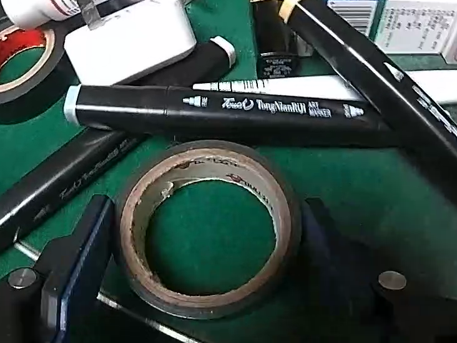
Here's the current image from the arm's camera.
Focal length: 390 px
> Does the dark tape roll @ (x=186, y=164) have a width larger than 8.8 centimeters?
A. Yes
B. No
B
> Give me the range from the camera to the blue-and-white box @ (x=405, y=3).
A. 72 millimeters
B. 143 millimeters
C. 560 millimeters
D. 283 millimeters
B
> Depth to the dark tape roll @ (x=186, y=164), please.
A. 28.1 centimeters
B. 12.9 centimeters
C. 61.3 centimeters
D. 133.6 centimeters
B
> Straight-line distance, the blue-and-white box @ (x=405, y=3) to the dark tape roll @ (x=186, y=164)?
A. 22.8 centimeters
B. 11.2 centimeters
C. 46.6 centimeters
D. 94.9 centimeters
B
